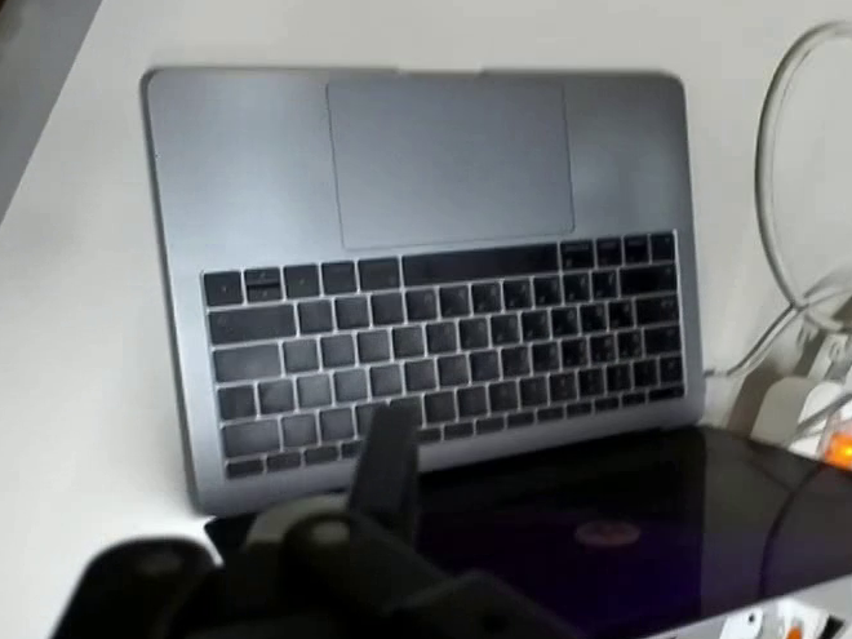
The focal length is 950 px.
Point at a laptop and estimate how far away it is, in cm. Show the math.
Position in the image: (427, 229)
Edges: (410, 72), (456, 464)
Apparent span = √((456 − 410)² + (464 − 72)²) = 395 px
Actual span ≈ 20.8 cm
Distance = focal length × actual span / apparent span = 950 × 20.8 / 395 = 50.0 cm
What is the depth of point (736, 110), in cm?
59.3
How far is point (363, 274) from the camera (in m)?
0.483
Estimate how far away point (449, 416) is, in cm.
50.8
